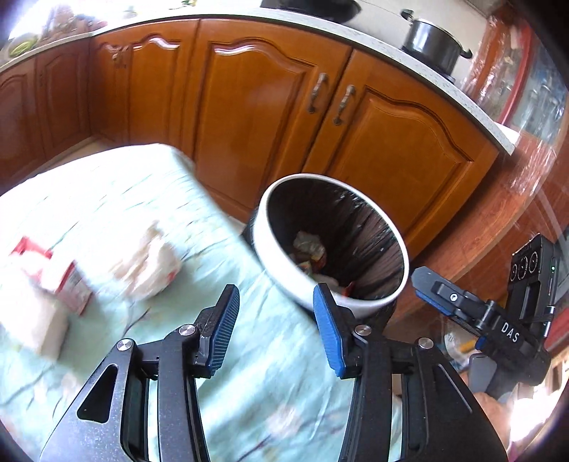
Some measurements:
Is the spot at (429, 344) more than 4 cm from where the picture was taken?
yep

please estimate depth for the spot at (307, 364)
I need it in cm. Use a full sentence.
The spot at (307, 364) appears at a camera distance of 16.0 cm.

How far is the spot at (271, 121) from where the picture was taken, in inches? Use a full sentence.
From where the picture was taken, the spot at (271, 121) is about 21.4 in away.

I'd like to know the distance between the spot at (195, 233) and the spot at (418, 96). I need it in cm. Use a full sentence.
The distance of the spot at (195, 233) from the spot at (418, 96) is about 53.4 cm.

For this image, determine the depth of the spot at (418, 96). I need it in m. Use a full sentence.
Relative to the camera, the spot at (418, 96) sits at a depth of 0.345 m.

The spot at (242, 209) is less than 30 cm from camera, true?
nope

